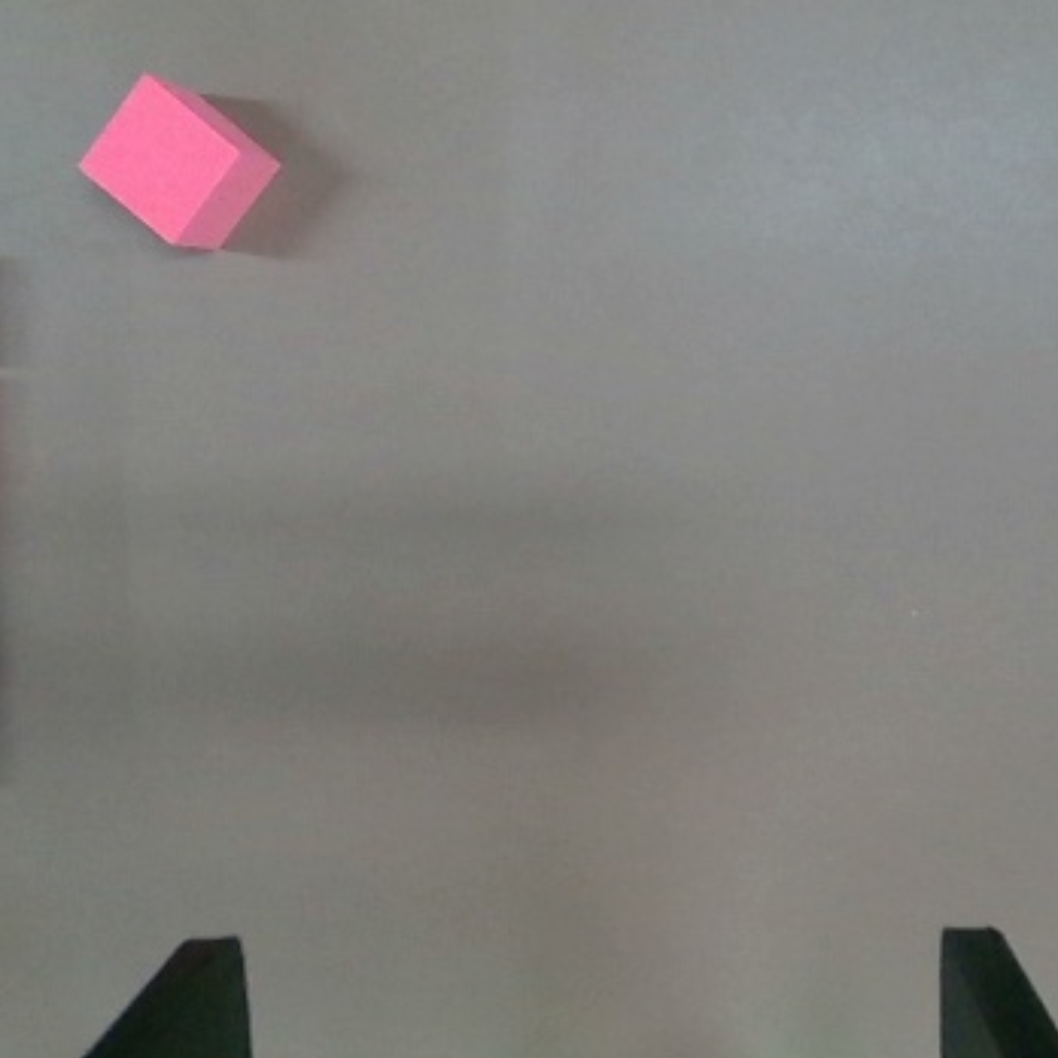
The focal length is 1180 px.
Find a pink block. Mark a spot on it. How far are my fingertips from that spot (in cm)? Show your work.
Where the fingertips would meet: at (595, 953), depth ≈ 16.4 cm
Pink block: at (174, 162), depth ≈ 58.3 cm
Forward = object depth - fingertip depth = 58.3 - 16.4 = 41.9 cm
Right of the fingertips ≈ -23.7 cm
Down from the fingertips ≈ -24.0 cm
Total distance = √(forward² + right² + down²) = √(41.9² + (-23.7)² + (-24.0)²) = 53.8 cm
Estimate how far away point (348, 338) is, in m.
0.659
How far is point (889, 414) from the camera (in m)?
0.661
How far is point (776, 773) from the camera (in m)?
0.704
